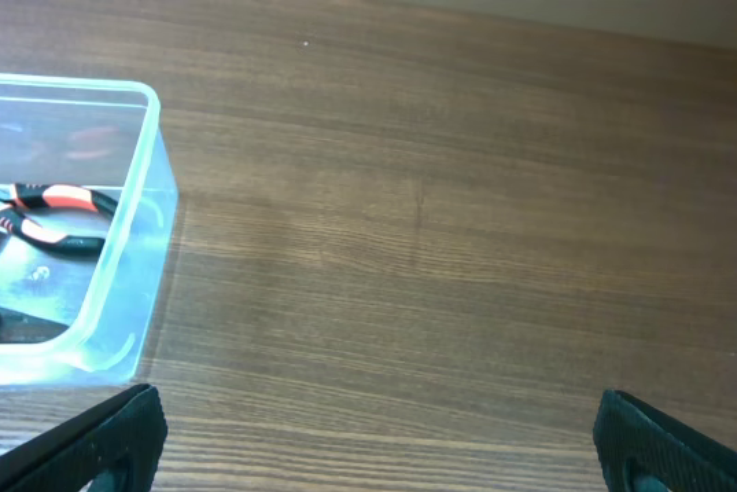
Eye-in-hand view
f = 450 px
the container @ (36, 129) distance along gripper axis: 24.6 centimeters
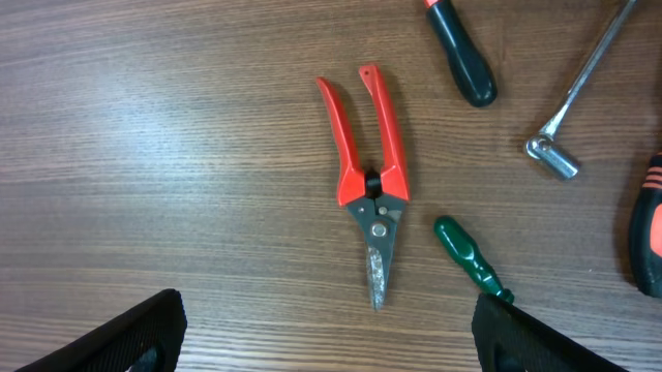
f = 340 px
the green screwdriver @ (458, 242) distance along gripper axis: 11.5 centimeters
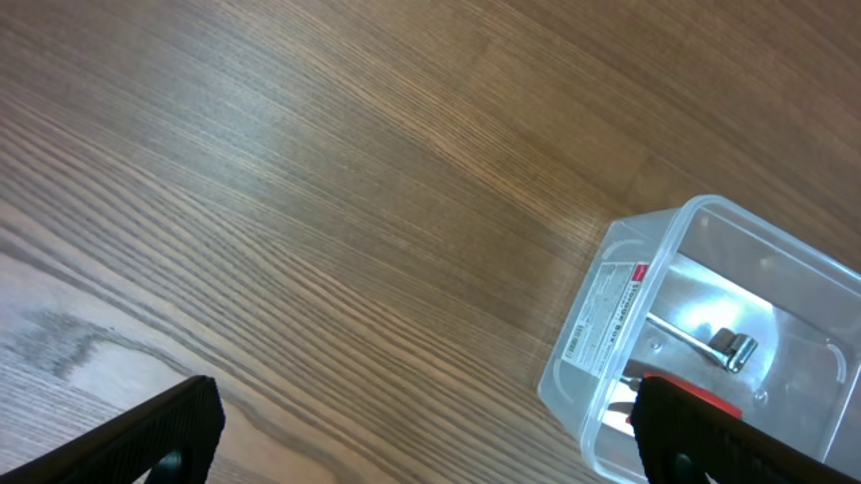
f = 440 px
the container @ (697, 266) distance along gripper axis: 25.4 centimeters
